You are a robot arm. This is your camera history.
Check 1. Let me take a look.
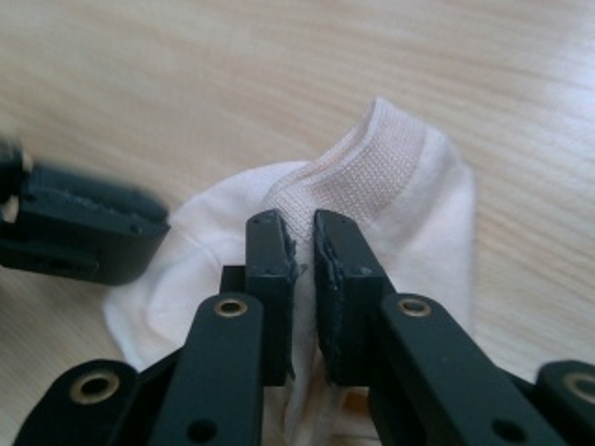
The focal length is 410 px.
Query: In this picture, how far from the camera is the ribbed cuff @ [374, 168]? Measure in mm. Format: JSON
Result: {"result_mm": 96}
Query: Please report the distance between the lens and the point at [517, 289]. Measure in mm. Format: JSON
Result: {"result_mm": 119}
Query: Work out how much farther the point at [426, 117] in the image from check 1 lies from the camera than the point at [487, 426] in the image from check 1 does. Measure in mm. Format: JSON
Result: {"result_mm": 107}
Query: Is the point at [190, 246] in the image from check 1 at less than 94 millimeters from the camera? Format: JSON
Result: {"result": false}
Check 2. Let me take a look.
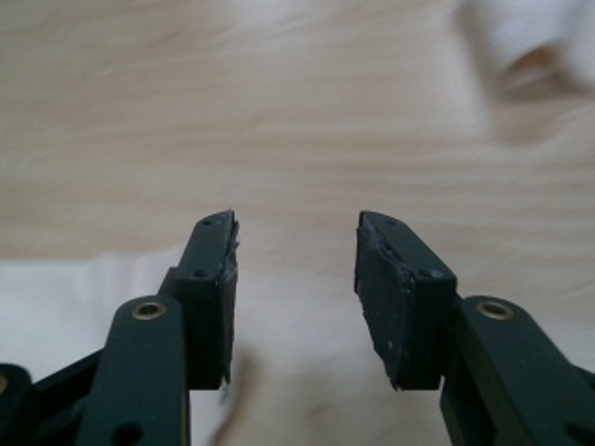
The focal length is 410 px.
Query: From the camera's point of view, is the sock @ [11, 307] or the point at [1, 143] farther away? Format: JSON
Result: {"result": "point at [1, 143]"}
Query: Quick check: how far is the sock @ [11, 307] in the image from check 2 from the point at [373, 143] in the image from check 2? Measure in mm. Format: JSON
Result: {"result_mm": 182}
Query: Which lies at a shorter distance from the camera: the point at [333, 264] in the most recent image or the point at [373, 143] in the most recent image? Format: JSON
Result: {"result": "point at [333, 264] in the most recent image"}
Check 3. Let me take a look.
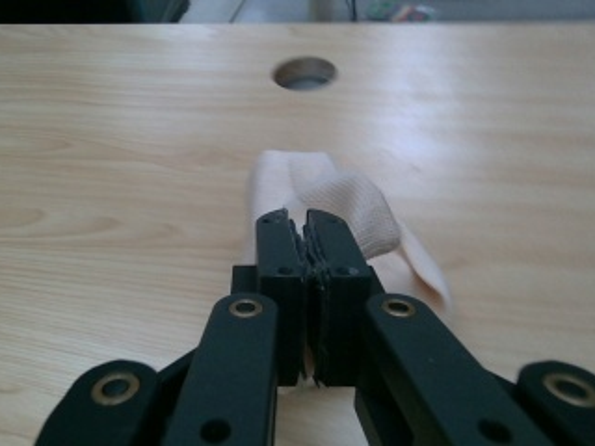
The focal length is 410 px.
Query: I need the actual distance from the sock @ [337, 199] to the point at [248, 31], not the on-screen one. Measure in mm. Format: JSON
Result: {"result_mm": 270}
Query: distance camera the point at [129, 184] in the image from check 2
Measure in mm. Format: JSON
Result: {"result_mm": 206}
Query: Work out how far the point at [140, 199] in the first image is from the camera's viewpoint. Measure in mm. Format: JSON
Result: {"result_mm": 119}
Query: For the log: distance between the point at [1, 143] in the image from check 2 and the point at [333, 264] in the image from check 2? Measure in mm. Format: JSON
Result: {"result_mm": 254}
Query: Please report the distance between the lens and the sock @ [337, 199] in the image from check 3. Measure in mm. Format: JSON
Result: {"result_mm": 163}
